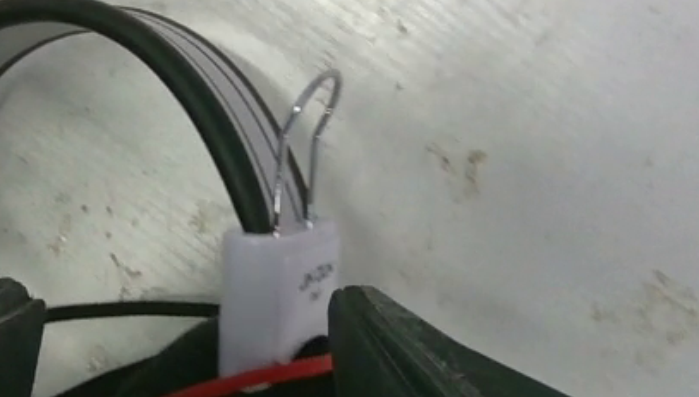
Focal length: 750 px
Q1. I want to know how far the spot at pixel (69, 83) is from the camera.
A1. 23.6 cm

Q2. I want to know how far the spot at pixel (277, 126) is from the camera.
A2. 22.8 cm

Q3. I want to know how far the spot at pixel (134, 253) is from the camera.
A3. 24.2 cm

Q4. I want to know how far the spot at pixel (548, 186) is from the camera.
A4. 22.7 cm

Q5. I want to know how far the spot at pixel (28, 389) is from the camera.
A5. 13.0 cm

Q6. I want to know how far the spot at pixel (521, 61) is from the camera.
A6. 22.3 cm

